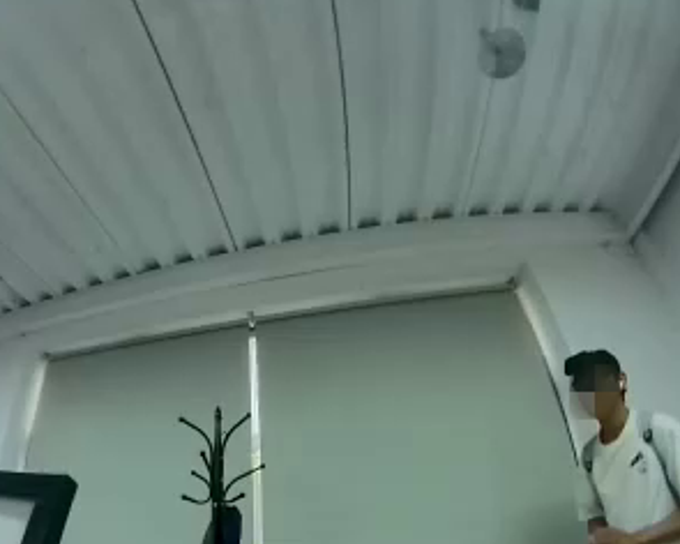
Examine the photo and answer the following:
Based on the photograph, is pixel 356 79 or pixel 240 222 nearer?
pixel 356 79

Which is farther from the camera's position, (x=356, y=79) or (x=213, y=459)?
(x=356, y=79)

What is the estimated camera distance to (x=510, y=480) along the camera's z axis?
1.536 metres

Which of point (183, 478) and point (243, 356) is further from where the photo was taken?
point (243, 356)

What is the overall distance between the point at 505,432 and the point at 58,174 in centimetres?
270.6

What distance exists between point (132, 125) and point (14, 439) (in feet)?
7.106

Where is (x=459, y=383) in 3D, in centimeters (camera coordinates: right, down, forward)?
(68.2, 57.8, 188.9)

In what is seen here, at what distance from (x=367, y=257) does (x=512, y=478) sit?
4.691ft

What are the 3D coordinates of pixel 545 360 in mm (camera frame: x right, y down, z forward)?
(1229, 445, 1991)

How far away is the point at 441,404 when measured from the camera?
1808 millimetres

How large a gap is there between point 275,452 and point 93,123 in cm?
189.1

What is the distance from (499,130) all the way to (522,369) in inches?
50.30

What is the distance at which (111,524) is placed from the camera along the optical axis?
126.4 centimetres

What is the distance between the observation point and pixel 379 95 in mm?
1677

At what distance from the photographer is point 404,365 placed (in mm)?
1963

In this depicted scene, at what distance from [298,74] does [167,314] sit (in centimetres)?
158.0

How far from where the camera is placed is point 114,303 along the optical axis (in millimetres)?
1990

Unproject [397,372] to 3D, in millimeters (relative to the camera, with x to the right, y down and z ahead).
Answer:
(337, 541, 1933)

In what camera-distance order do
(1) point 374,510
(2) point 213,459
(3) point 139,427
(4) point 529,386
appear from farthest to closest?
1. (4) point 529,386
2. (3) point 139,427
3. (1) point 374,510
4. (2) point 213,459

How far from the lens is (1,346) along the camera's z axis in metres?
1.898

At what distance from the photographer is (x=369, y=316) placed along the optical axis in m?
2.188

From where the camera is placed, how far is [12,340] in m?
1.939

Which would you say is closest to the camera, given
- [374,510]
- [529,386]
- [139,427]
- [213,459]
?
[213,459]
